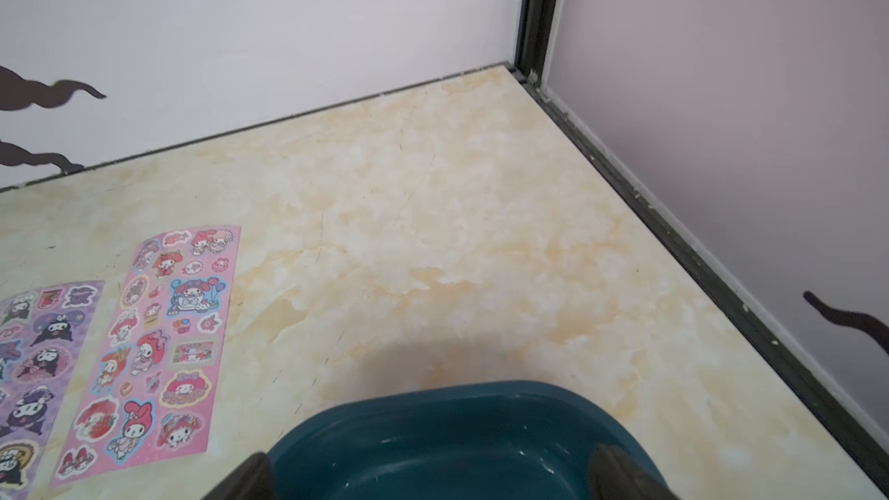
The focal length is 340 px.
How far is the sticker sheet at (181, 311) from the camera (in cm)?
23.2
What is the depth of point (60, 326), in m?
0.252
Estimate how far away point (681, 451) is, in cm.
18.6
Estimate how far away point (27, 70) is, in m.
0.327
